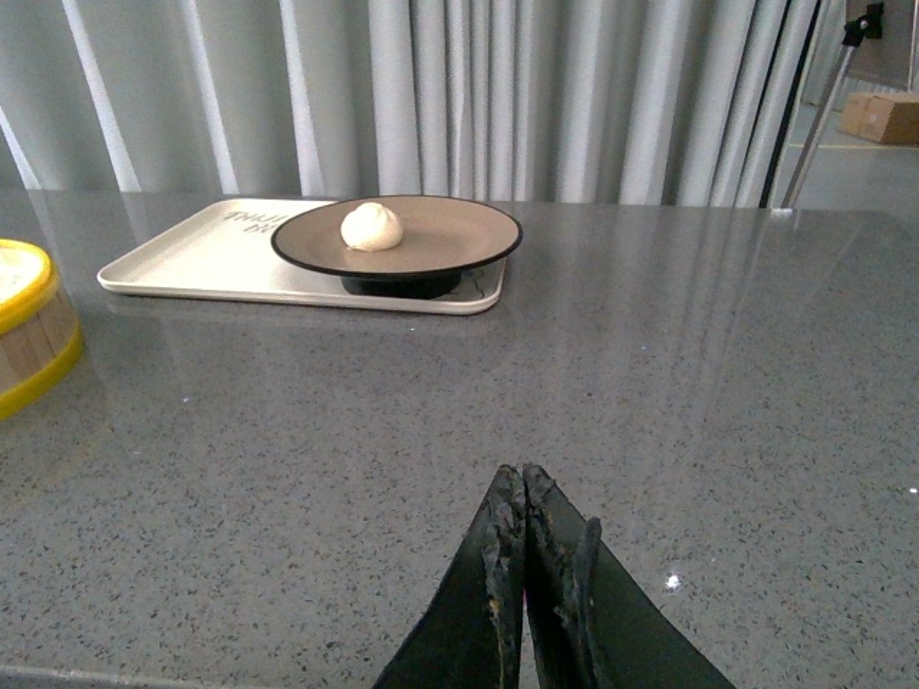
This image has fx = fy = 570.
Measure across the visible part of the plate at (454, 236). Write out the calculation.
Real span ≈ 21.9 cm
Edge pixels: (272, 238), (520, 238)
Apparent span = 520 − 272 = 248 px
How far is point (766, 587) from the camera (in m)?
0.25
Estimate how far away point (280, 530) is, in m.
0.28
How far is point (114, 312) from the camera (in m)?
0.49
